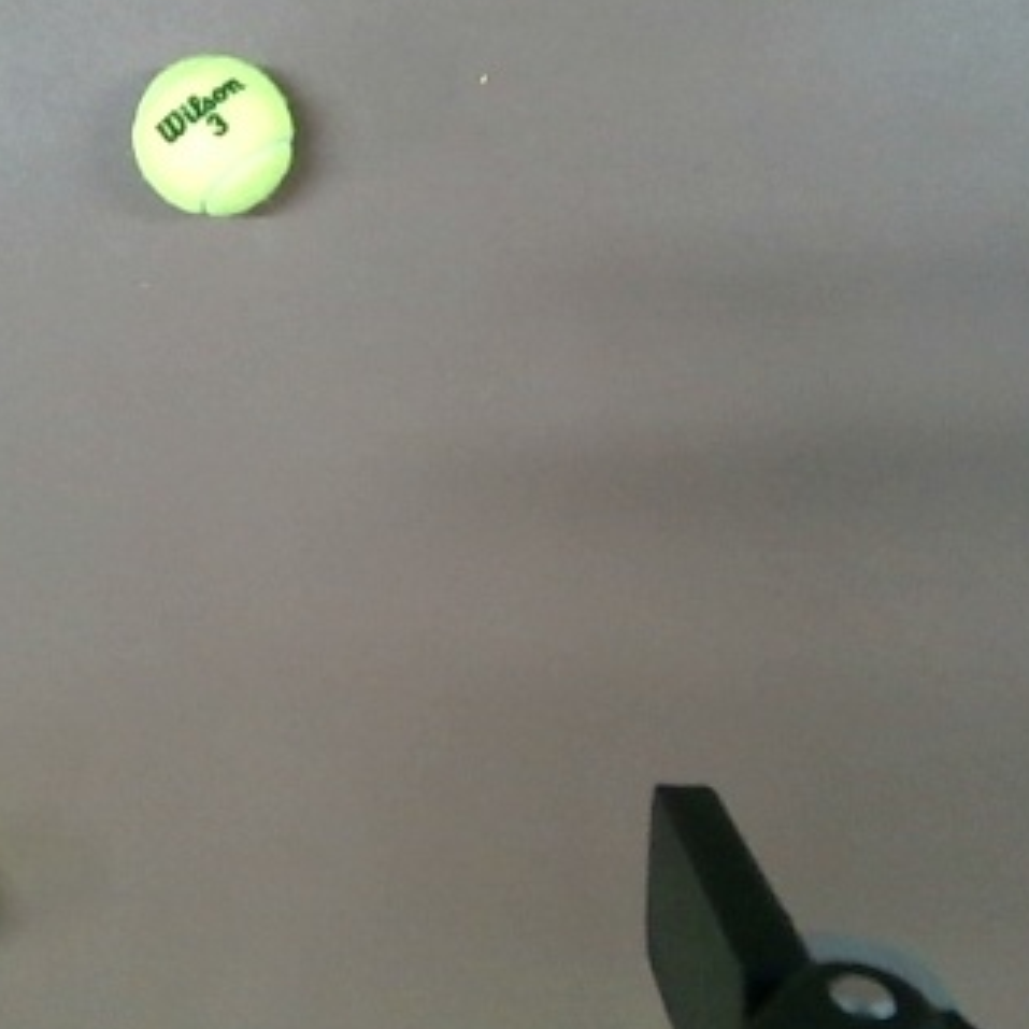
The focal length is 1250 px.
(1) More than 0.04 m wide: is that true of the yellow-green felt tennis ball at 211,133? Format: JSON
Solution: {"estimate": true}
